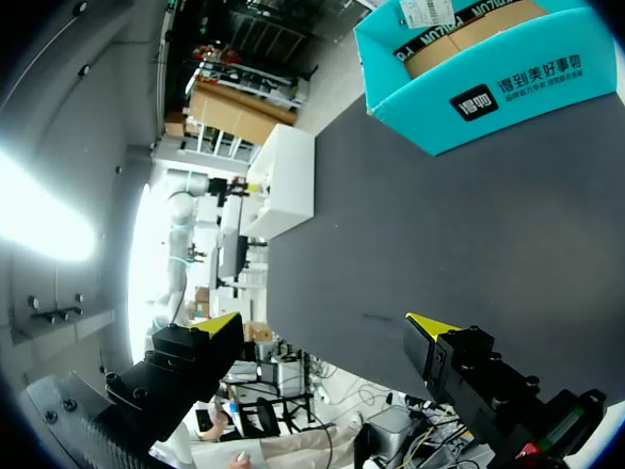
For this image, determine the depth of the spot at pixel (160, 166).

4.14 m

Report the depth value at the spot at pixel (267, 115).

3.14 m

what is distance of the spot at pixel (283, 359) to the camera

1.89 m

